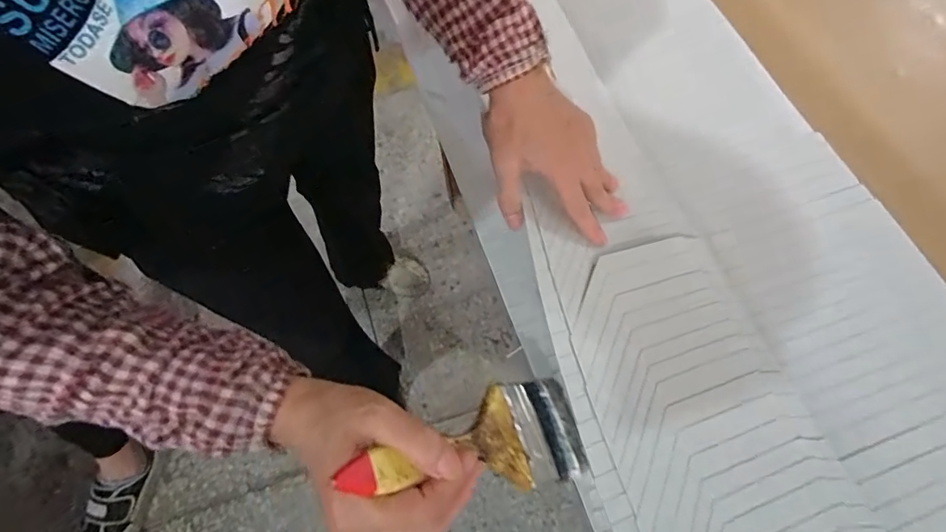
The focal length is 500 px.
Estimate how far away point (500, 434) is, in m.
0.308
